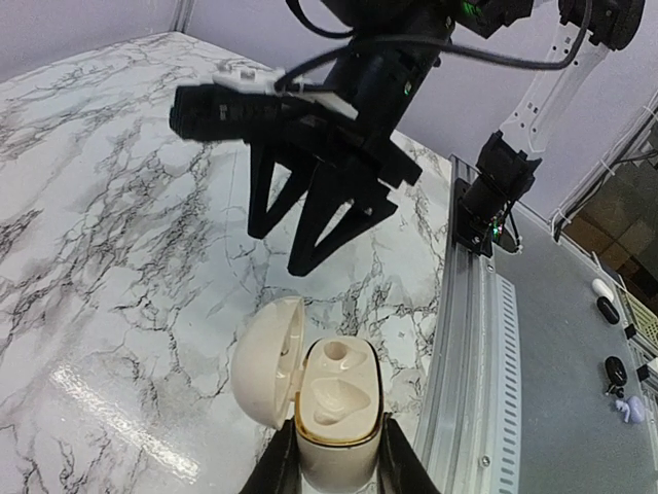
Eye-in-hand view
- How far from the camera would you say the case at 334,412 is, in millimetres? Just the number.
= 77
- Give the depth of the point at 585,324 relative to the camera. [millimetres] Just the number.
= 486
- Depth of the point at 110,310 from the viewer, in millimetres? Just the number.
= 218
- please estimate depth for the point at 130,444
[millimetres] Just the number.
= 168
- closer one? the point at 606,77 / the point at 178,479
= point at 178,479
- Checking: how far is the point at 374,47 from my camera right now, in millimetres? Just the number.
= 183
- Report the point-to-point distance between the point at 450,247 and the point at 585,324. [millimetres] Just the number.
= 308
